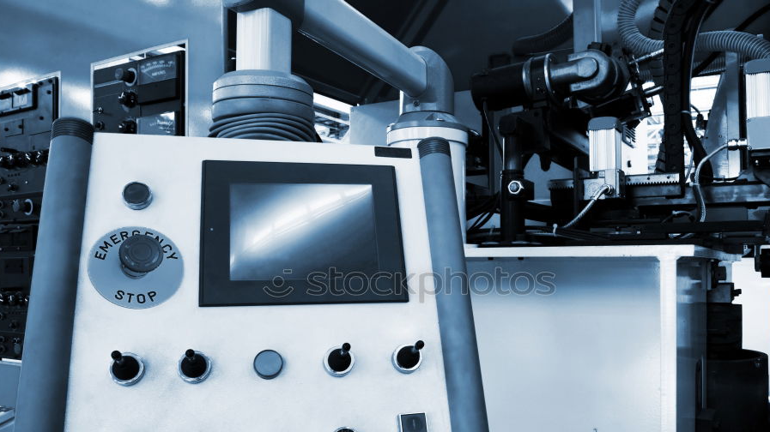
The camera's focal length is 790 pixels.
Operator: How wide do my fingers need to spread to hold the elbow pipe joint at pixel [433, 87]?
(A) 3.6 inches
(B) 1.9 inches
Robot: A
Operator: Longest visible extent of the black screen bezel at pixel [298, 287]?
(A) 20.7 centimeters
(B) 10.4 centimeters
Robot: A
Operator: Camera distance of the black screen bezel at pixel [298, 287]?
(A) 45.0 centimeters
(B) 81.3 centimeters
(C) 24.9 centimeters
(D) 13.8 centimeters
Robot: B
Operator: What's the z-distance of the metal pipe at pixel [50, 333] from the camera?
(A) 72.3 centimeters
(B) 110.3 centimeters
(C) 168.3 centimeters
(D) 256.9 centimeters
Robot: A
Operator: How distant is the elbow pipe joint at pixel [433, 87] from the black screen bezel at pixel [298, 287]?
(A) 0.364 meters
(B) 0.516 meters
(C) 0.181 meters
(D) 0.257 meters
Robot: B
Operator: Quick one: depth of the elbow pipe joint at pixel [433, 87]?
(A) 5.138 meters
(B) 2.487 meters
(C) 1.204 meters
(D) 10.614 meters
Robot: C
